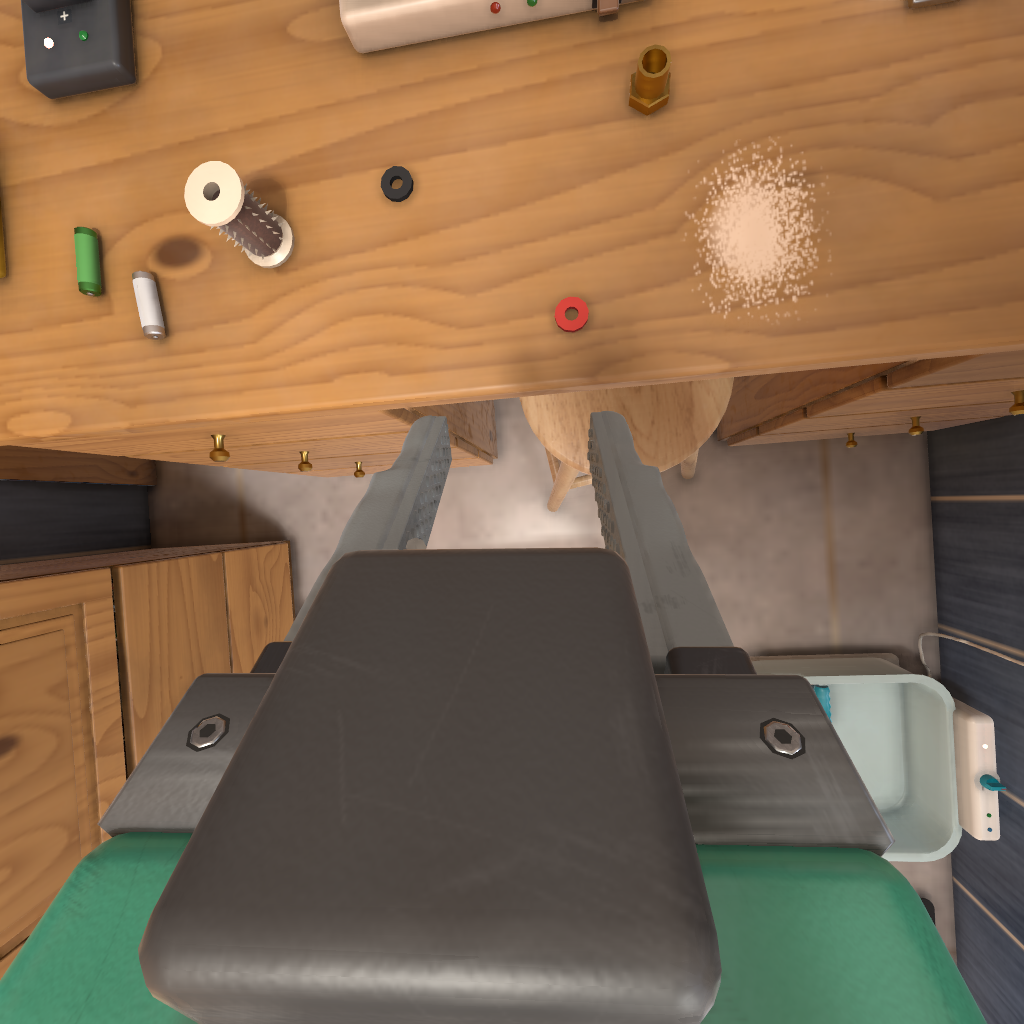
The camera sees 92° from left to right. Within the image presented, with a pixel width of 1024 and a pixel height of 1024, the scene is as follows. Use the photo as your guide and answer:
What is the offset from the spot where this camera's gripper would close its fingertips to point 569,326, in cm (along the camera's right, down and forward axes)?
(3.8, -10.4, 17.8)

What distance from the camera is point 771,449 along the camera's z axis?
1070 mm

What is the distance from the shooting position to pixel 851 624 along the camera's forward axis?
1.06m

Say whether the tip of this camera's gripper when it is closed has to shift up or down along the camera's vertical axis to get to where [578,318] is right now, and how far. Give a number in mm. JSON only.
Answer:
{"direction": "up", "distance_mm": 110}

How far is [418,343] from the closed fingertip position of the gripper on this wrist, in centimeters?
23.0

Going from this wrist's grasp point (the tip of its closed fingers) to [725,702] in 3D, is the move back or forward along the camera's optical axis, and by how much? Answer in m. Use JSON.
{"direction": "back", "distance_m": 0.107}

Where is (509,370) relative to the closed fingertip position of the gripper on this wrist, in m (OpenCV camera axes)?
(-0.004, -0.076, 0.187)

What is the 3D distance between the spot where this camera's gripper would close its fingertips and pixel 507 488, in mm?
976

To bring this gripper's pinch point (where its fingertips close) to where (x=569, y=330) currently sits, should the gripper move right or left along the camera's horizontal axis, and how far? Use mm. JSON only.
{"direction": "right", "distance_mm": 38}

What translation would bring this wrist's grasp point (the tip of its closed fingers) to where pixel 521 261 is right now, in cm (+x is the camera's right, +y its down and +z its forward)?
(0.4, -15.4, 18.5)

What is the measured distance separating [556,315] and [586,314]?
0.02 meters

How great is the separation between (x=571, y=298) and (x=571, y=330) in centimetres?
2.2

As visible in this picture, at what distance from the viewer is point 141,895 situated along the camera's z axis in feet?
0.15

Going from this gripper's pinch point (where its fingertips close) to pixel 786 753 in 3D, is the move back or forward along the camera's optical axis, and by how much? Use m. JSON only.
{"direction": "back", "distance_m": 0.113}

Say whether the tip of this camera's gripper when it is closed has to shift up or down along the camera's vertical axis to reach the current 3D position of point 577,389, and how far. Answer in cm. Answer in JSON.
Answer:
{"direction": "up", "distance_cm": 6.5}

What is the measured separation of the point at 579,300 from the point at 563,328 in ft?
0.07

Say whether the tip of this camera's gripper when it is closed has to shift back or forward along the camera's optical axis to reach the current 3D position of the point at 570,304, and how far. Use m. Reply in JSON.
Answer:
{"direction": "forward", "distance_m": 0.177}

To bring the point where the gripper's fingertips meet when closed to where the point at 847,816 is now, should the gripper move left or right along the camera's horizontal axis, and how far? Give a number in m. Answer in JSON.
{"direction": "right", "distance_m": 0.031}

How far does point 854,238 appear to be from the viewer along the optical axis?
32.4 centimetres

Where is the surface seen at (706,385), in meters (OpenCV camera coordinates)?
(0.259, -0.169, 0.655)
